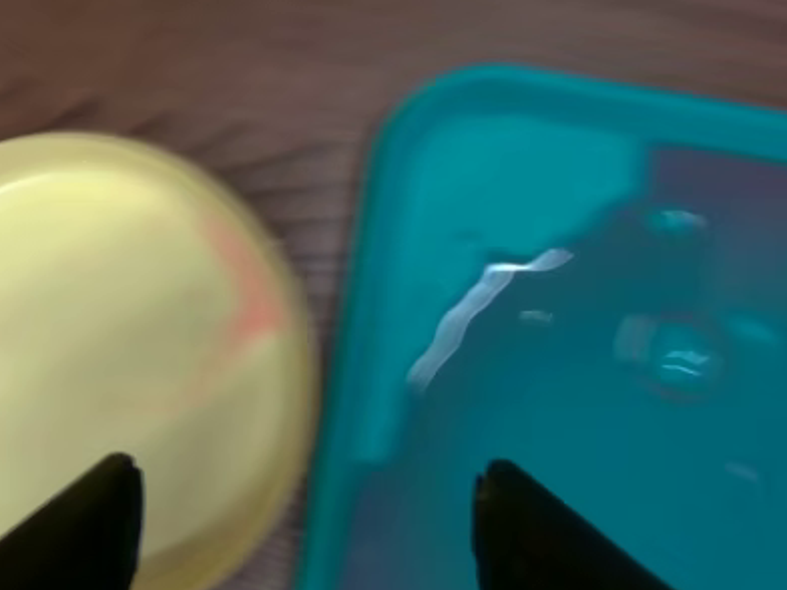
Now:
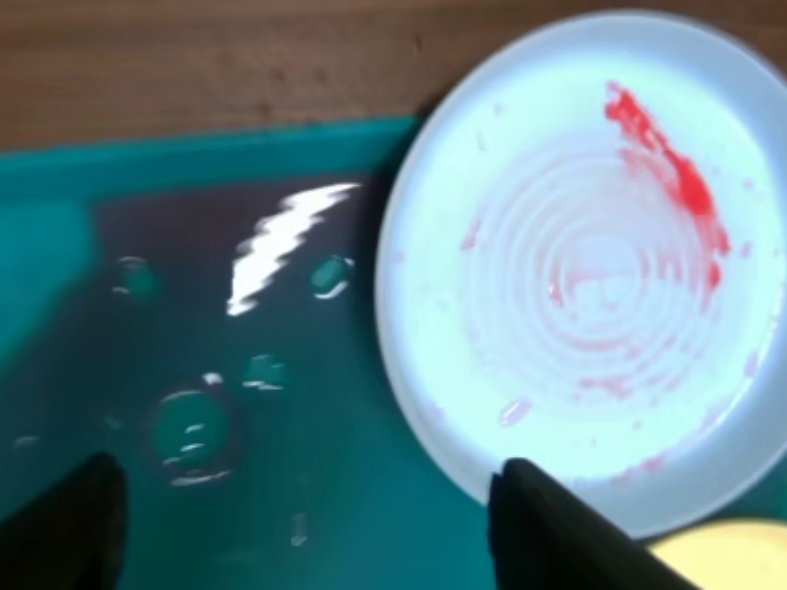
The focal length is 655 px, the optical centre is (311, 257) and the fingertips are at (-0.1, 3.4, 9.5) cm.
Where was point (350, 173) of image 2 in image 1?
out of view
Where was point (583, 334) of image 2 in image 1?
out of view
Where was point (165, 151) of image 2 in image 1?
[733, 119]
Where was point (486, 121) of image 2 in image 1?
out of view
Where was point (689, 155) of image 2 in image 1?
out of view
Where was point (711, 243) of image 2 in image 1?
out of view
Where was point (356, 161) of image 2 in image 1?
out of view
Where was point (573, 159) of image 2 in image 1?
out of view
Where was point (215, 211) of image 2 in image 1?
[746, 180]
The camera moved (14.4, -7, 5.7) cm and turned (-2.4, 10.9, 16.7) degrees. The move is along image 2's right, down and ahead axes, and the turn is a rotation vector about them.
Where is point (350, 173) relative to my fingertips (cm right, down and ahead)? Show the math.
Match in image 1: out of view, so can't triangulate
Depth ≈ 24.4 cm
Right of the camera = (x − centre x) × depth / focal length = (350 − 311) × 24.4 / 655 = 1.5 cm
Down from the camera = (y − centre y) × depth / focal length = (173 − 257) × 24.4 / 655 = -3.1 cm
Offset = (right, down, depth) − fingertips = (1.5, -3.1, 24.4) − (-0.1, 3.4, 9.5) = (1.6, -6.5, 14.9) cm
Between the fingers? no
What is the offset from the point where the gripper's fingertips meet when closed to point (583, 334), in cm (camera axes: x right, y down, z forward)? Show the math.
Match in image 1: out of view, so can't triangulate
Depth ≈ 25.0 cm
Right of the camera = (x − centre x) × depth / focal length = (583 − 311) × 25.0 / 655 = 10.4 cm
Down from the camera = (y − centre y) × depth / focal length = (334 − 257) × 25.0 / 655 = 2.9 cm
Offset = (right, down, depth) − fingertips = (10.4, 2.9, 25.0) − (-0.1, 3.4, 9.5) = (10.5, -0.5, 15.5) cm
Between the fingers? no
